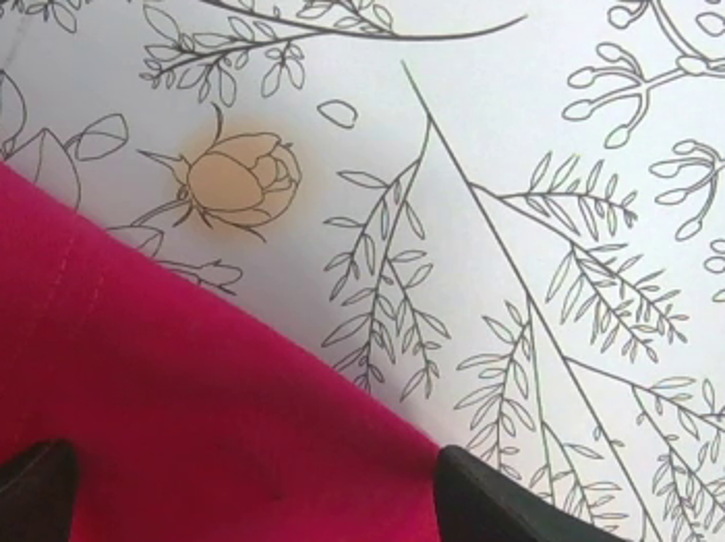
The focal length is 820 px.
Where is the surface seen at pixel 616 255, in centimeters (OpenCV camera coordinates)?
(4.7, -0.2, 16.1)

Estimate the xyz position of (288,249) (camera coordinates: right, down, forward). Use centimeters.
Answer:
(-1.3, -0.4, 14.6)

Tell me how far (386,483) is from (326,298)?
0.04 m

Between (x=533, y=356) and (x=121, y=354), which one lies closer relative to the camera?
(x=121, y=354)

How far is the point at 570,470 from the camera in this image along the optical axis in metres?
0.17

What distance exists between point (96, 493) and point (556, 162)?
10.4 cm

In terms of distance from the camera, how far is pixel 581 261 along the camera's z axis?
6.28 inches

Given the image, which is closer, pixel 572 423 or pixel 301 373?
pixel 301 373

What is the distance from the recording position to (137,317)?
0.452ft

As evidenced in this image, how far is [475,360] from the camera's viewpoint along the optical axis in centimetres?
15.9

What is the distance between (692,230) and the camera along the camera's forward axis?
16.3cm

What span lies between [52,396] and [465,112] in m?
0.09

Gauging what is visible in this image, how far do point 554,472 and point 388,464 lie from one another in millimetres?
37

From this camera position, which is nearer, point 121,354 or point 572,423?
point 121,354

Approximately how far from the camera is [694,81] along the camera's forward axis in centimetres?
15.6

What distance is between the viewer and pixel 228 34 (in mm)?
136

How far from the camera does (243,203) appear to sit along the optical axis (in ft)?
0.47

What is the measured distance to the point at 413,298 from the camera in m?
0.15

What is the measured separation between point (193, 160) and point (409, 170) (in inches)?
1.48

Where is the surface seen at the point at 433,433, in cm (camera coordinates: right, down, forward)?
(1.4, 3.2, 16.1)

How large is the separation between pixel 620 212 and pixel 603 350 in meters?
0.03
